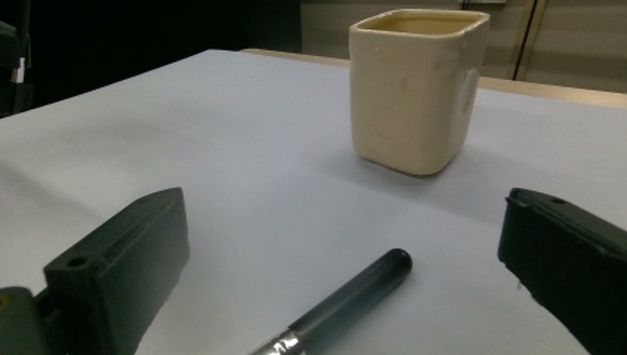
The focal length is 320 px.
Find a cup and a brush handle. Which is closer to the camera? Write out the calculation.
Cup: pixel (417, 89), depth: about 21.1 cm
Brush handle: pixel (348, 301), depth: about 16.1 cm
Depths: 16.1 < 21.1
Answer: brush handle
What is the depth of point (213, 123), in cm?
37.7
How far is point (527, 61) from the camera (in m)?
1.24
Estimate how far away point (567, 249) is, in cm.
6.3
